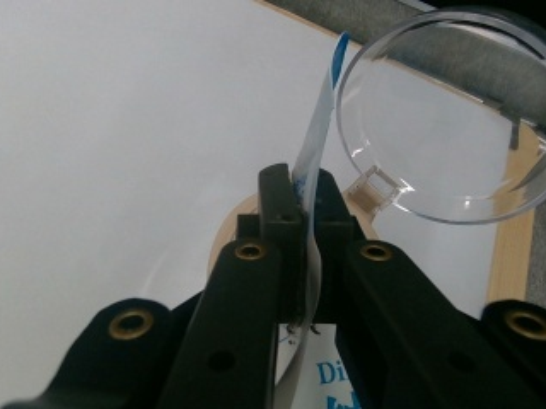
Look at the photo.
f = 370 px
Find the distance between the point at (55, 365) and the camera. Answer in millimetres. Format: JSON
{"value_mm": 209}
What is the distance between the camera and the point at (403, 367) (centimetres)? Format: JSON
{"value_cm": 5.4}
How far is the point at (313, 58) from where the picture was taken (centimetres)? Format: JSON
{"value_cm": 32.4}
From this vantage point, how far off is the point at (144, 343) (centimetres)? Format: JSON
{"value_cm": 5.6}
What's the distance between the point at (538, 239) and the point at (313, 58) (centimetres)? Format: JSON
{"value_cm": 116.4}
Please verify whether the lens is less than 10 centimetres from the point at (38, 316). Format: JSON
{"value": false}
